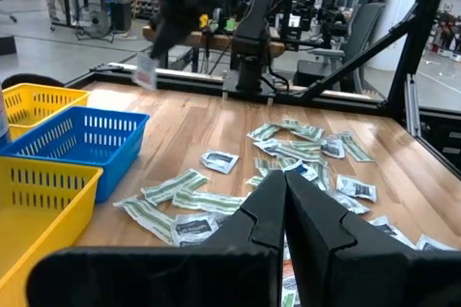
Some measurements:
fingertip proximity winner the blue bin @ [93, 137] vs the yellow bin @ [19, 200]: the yellow bin
